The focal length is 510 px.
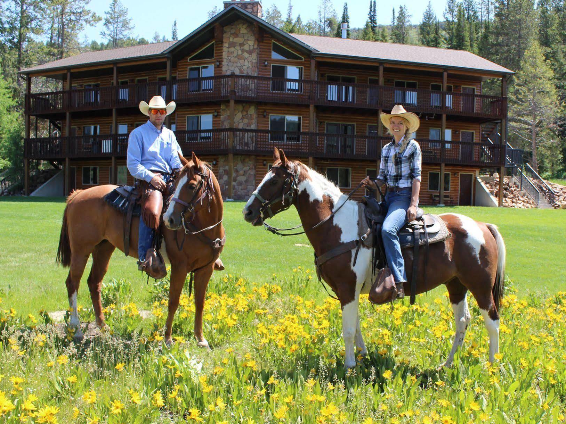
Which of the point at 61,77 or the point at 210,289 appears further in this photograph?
the point at 61,77

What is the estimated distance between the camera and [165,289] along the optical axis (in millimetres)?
8909

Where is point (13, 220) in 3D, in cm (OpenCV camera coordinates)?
(-1095, 34, 2108)

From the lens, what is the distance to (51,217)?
22.0 m

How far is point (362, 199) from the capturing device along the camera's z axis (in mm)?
6216

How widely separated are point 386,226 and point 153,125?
3721 millimetres

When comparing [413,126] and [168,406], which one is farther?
[413,126]

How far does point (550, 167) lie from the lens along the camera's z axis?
56.1 meters

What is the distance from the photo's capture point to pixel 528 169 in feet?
161

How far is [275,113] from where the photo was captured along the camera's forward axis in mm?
32842

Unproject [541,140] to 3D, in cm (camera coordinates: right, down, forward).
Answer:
(2841, -792, 5470)

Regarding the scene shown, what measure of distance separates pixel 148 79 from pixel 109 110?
3.53 meters

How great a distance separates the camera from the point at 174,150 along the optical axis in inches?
294

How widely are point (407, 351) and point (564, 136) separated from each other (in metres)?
64.0

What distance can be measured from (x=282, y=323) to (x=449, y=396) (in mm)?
2465

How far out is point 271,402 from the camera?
4.34m

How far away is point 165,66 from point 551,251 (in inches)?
1081

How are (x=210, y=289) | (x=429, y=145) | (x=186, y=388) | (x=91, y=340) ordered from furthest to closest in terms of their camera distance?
1. (x=429, y=145)
2. (x=210, y=289)
3. (x=91, y=340)
4. (x=186, y=388)

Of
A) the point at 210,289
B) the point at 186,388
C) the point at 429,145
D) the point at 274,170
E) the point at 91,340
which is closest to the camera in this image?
the point at 186,388

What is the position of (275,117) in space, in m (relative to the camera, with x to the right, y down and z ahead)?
(-0.45, -6.15, 32.93)

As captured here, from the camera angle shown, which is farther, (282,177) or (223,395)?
(282,177)

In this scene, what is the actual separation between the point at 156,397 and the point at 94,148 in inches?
1292

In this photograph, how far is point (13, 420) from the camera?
3.96 meters
